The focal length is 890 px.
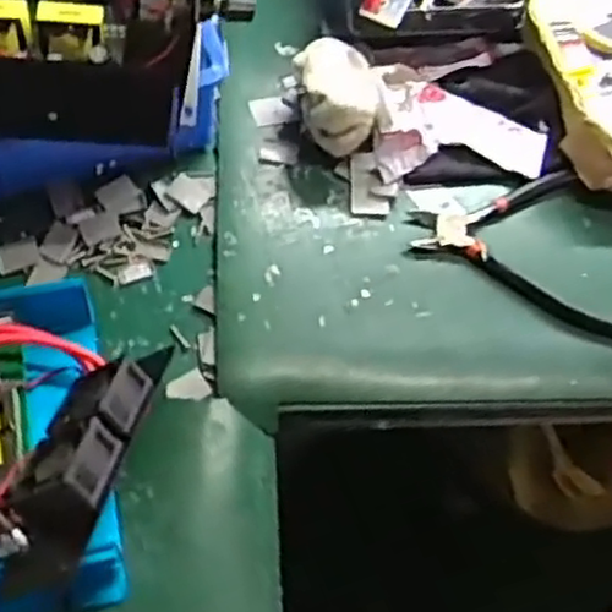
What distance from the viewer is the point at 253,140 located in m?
0.577

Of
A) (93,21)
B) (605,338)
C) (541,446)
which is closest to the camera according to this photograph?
(93,21)

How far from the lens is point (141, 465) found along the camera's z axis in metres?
0.478

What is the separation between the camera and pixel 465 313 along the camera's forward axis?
540 millimetres

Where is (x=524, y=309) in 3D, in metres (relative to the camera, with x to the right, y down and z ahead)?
(0.130, 0.001, 0.542)

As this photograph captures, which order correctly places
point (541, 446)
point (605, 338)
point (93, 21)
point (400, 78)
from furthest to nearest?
point (541, 446)
point (400, 78)
point (605, 338)
point (93, 21)

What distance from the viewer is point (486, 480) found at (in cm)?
115.6

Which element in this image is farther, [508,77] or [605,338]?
[508,77]

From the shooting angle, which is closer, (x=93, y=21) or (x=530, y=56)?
(x=93, y=21)

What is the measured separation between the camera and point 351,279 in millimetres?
539

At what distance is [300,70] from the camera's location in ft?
1.779

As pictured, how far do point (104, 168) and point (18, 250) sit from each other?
74 millimetres

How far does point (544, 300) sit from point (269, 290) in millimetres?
163

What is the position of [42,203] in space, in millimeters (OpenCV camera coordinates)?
(-163, -64, 541)

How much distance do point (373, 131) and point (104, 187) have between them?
0.171 metres

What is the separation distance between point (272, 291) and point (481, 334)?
0.127m

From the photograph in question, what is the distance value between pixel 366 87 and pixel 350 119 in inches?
1.04

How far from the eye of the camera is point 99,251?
21.02 inches

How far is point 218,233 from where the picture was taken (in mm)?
547

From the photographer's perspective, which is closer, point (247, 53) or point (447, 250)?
point (447, 250)

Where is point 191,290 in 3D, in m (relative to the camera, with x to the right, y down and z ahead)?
(-0.069, -0.010, 0.531)

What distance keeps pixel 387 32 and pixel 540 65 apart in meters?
0.109

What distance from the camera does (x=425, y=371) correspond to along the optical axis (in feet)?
1.725
